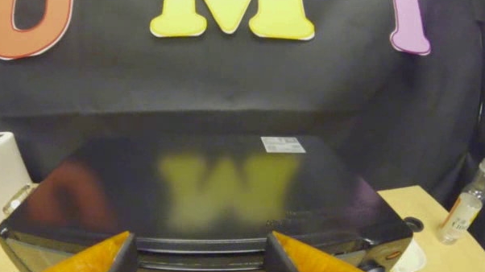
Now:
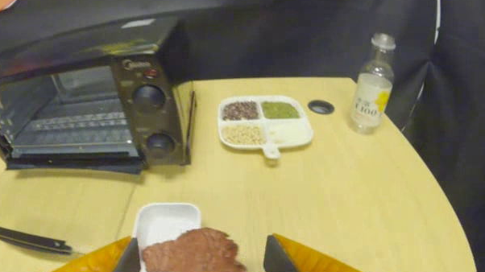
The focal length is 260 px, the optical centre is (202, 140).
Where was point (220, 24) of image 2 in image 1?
[311, 129]
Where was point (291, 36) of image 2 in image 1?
[372, 143]
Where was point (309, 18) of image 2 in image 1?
[390, 122]
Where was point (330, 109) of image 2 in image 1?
[420, 225]
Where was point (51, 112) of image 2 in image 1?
hidden
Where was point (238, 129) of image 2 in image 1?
hidden
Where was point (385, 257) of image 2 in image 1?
out of view
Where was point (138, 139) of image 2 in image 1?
out of view
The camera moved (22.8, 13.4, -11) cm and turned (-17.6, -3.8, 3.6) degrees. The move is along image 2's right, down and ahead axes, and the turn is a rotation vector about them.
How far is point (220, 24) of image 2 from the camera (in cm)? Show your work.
Match in image 1: (311, 129)
Lens distortion: too large to triangulate
Depth ≈ 60.6 cm
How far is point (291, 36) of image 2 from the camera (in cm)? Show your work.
Match in image 1: (372, 143)
Lens distortion: too large to triangulate
Depth ≈ 61.8 cm
